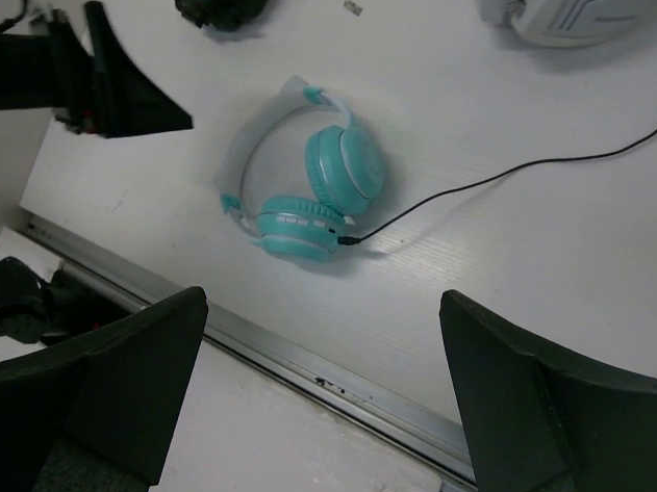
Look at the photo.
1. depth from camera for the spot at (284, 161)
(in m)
Around 0.479 meters.
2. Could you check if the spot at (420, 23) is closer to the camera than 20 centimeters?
No.
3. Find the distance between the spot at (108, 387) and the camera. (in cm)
8.8 centimeters.
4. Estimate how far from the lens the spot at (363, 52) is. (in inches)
Roughly 18.0 inches.
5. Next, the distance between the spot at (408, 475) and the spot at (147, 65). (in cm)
Just about 65.6 centimeters.
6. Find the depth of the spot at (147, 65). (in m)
It's 0.631 meters away.
